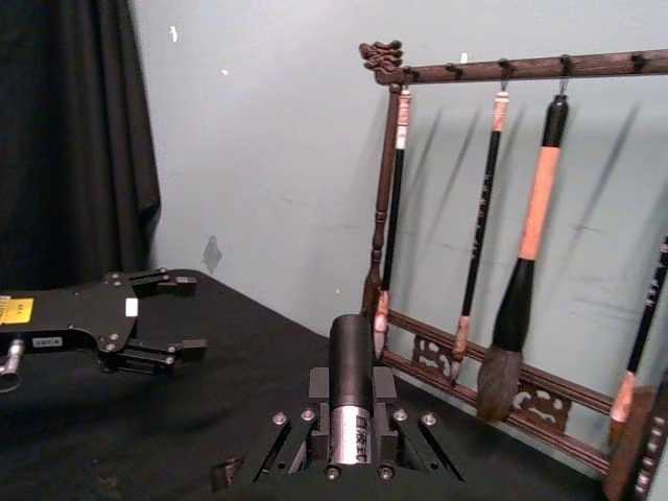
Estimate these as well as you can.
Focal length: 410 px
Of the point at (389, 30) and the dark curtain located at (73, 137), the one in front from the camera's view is the point at (389, 30).
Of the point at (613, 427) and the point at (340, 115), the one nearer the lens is the point at (613, 427).
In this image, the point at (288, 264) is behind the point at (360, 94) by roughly 142 millimetres.
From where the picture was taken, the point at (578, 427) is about 353 millimetres away.
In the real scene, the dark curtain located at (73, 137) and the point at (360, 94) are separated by 661 millimetres, point to point.
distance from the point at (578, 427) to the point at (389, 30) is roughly 433 millimetres
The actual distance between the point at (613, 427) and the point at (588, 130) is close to 224 millimetres.
